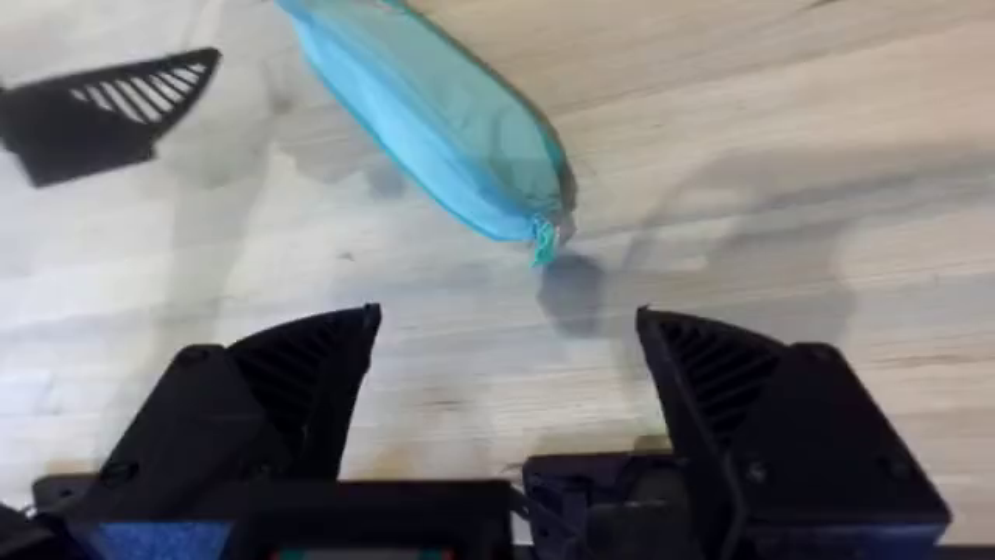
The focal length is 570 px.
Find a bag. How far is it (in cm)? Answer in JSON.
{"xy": [457, 129], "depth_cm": 34.4}
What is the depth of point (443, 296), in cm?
43.1
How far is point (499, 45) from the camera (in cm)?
40.2
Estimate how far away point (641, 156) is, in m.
0.38
